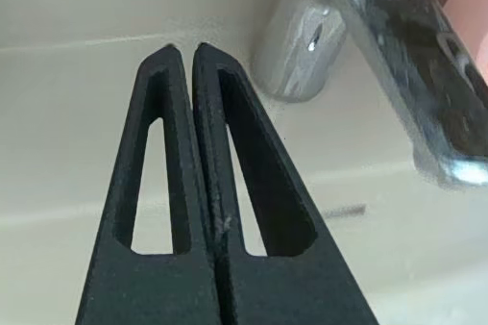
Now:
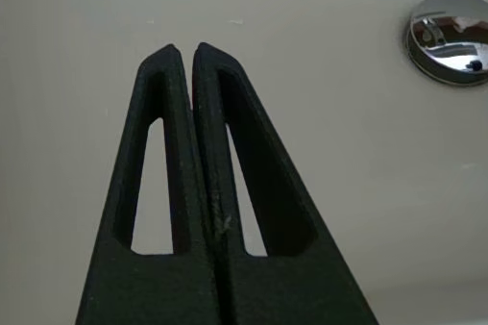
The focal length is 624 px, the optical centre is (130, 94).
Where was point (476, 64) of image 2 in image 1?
out of view
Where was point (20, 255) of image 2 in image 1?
out of view
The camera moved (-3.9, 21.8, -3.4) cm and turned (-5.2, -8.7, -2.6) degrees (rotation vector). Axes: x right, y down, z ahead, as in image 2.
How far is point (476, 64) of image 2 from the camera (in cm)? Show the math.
Same point in image 1: out of view, so can't triangulate
Depth: about 39.8 cm
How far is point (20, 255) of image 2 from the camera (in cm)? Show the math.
Same point in image 1: out of view, so can't triangulate
Depth: about 26.8 cm
